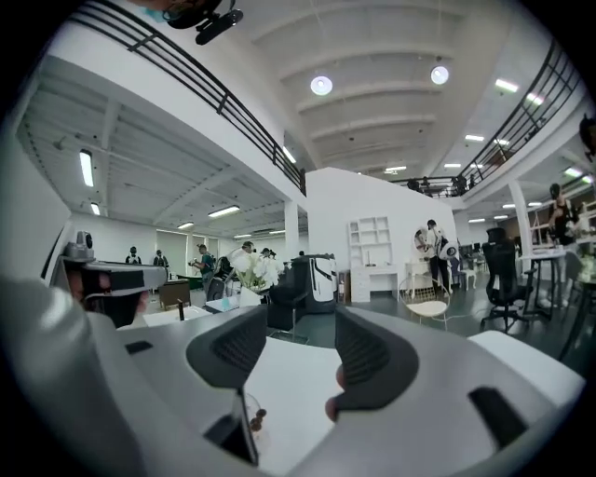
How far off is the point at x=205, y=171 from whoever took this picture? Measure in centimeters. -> around 225.5 centimeters
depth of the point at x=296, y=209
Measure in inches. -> around 137.1 inches
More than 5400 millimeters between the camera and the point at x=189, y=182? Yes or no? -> no
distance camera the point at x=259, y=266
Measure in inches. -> around 15.9 inches
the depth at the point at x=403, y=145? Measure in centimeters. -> around 557.3 centimeters
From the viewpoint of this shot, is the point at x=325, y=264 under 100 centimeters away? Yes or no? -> no
